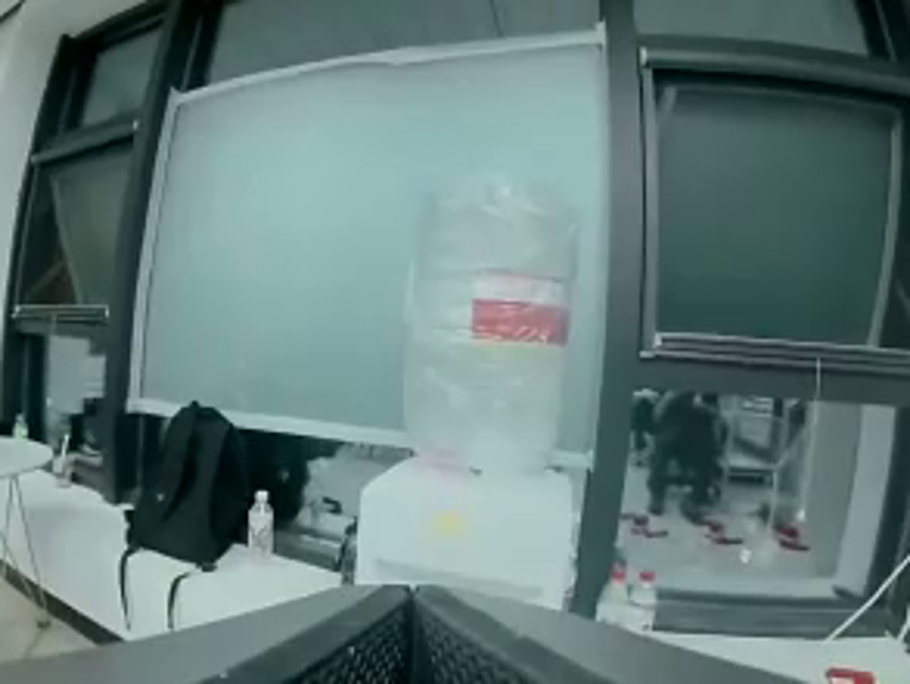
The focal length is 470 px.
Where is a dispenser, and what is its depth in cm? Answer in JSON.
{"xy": [467, 514], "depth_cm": 60.7}
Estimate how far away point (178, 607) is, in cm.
112.2
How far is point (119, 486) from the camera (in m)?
1.567
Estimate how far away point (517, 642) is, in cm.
8.0
